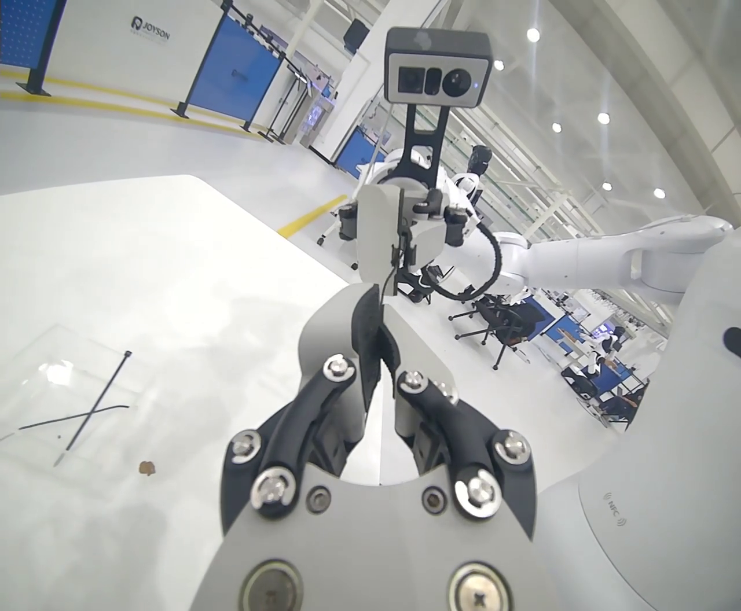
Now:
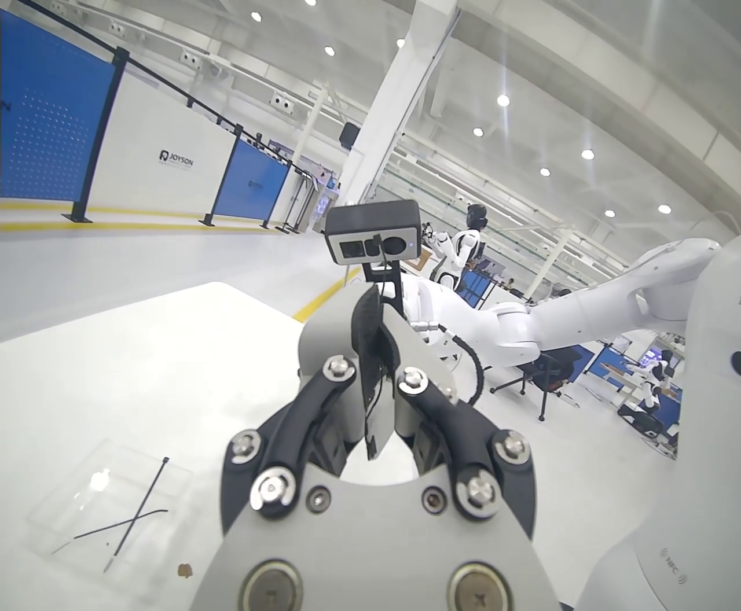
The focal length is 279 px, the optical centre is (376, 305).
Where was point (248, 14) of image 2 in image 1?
out of view
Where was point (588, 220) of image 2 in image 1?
[584, 189]
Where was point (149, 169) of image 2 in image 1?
[118, 38]
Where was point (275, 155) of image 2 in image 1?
[267, 43]
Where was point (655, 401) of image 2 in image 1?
[597, 369]
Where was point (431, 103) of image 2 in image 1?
[455, 17]
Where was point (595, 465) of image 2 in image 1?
[532, 414]
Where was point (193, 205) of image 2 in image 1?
[165, 89]
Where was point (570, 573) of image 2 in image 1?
hidden
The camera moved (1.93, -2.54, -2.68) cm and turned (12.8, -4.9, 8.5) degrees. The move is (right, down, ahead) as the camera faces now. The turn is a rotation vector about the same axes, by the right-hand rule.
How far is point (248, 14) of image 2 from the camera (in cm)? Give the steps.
Match in image 1: out of view, so can't triangulate
Depth: about 412.7 cm
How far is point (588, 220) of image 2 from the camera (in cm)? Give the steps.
Match in image 1: (584, 189)
Lens distortion: too large to triangulate
Depth: about 514.3 cm
